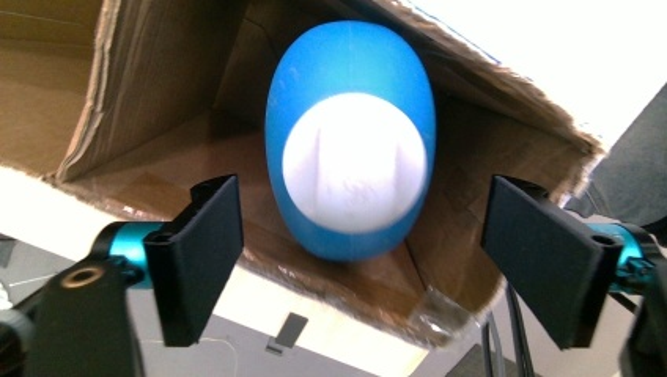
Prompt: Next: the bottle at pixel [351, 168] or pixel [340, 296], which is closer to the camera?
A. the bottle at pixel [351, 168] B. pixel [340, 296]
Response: A

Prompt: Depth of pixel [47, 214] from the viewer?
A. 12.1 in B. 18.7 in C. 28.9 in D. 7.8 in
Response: A

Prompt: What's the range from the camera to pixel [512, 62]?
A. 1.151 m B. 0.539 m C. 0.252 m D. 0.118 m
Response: C

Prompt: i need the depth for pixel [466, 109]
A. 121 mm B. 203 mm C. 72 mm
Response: B

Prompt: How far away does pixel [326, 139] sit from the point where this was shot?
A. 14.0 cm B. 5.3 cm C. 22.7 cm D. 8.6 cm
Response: D

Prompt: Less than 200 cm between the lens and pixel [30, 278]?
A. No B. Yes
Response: B

